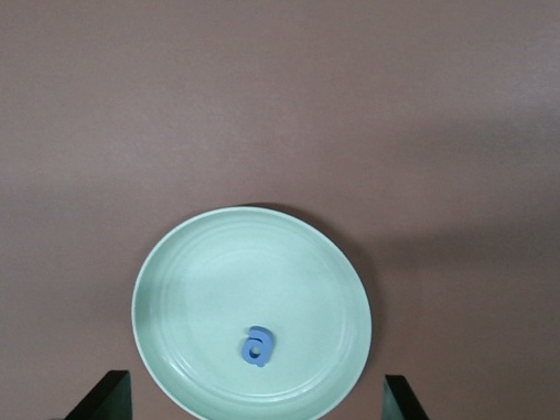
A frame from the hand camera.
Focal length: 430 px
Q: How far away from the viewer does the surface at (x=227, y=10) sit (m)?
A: Looking through the camera, the surface at (x=227, y=10) is about 0.336 m away.
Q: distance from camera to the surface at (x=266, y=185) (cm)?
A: Looking through the camera, the surface at (x=266, y=185) is about 35.3 cm away.
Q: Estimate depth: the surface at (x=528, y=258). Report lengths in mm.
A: Measured from the camera, the surface at (x=528, y=258) is 336 mm away.
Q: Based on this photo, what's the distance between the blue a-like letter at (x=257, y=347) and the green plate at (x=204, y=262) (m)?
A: distance from the blue a-like letter at (x=257, y=347) to the green plate at (x=204, y=262) is roughly 0.088 m
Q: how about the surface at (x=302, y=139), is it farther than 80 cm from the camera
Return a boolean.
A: False
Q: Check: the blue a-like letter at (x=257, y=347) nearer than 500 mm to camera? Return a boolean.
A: True
